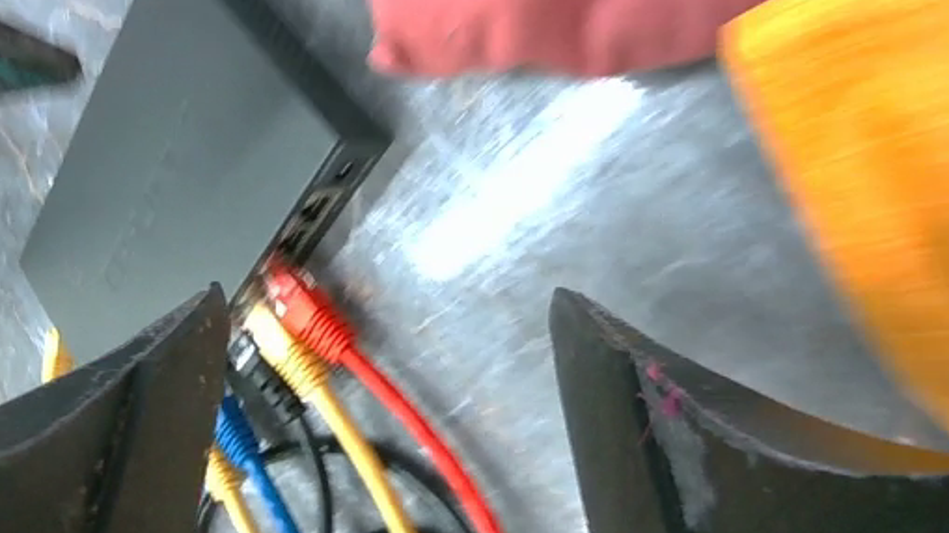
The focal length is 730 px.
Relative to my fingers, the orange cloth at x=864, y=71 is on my right.
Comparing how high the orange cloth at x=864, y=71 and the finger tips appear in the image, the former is higher.
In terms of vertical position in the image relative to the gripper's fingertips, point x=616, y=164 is further up.
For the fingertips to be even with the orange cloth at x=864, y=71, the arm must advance 1.1 cm.
